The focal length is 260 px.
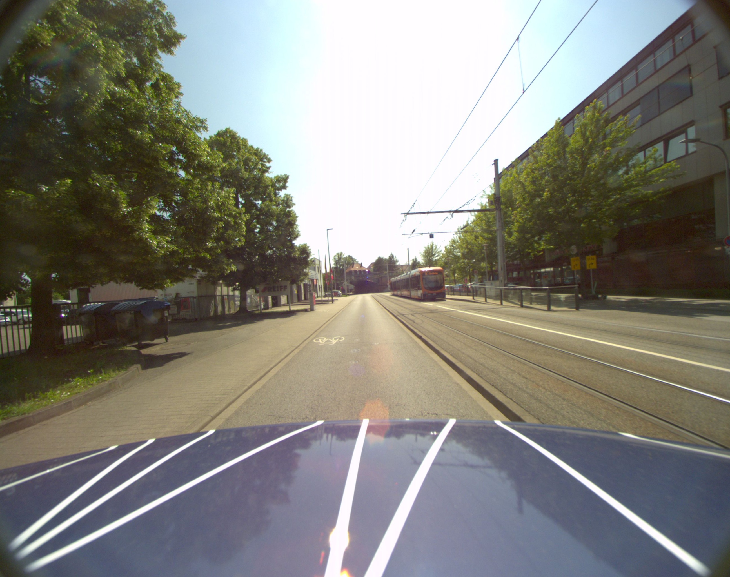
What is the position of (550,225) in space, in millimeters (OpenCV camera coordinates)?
(11928, -4257, 16650)

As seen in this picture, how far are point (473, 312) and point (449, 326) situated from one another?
15.2ft

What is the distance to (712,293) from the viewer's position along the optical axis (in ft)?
46.4

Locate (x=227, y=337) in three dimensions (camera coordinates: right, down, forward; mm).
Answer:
(-5070, 1702, 9370)

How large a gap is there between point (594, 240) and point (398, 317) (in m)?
13.0

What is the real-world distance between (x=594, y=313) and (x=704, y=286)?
10.3 m

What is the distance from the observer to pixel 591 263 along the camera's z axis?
55.9 ft

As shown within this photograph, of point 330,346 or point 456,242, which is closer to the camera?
point 330,346

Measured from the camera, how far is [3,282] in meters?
4.59

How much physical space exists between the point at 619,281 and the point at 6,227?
3012 centimetres

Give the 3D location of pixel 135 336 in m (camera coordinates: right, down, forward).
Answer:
(-6.99, 1.37, 7.75)

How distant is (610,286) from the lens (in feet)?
68.6

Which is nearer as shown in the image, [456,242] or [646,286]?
[646,286]

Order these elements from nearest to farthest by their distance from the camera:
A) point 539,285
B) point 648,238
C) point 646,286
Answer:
point 646,286
point 648,238
point 539,285

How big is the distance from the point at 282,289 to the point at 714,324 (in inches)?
777

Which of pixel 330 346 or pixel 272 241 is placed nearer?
pixel 330 346

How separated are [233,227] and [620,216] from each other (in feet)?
68.7

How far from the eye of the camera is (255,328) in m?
11.5

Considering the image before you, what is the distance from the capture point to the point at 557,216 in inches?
614

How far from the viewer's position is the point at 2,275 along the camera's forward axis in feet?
15.0

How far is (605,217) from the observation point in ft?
49.3

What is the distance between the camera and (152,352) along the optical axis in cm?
795

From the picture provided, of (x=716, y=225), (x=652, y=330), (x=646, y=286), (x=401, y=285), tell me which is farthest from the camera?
(x=401, y=285)
